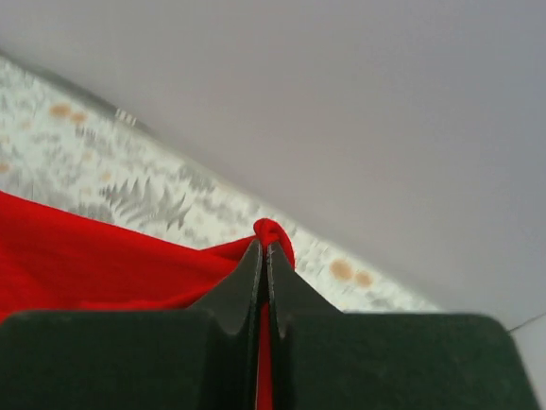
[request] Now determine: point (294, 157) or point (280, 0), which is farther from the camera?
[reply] Point (294, 157).
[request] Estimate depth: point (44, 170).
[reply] 621 millimeters.
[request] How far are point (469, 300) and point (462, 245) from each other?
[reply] 128 millimeters.
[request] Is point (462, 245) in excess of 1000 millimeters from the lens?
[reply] No.
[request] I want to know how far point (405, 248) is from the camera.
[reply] 607 millimeters.
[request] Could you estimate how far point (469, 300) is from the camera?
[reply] 616 millimeters.
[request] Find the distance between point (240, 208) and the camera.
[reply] 660 millimeters.
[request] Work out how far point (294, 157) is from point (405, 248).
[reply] 235 millimeters.
